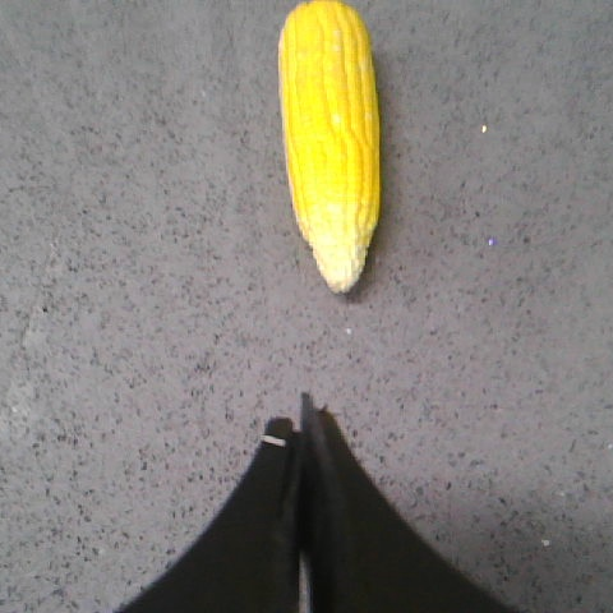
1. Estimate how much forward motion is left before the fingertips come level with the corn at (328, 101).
~221 mm
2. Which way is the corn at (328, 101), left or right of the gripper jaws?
right
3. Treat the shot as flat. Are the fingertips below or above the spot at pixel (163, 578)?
above
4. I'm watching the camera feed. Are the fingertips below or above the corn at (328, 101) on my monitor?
below
